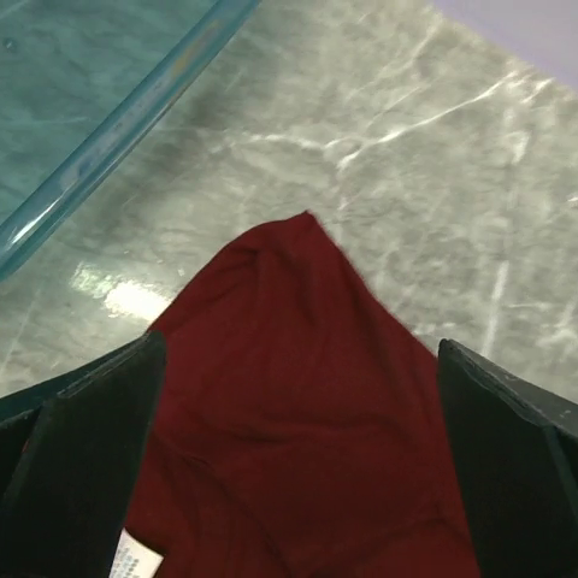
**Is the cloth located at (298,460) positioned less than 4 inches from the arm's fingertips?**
No

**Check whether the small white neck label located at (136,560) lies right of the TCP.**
No

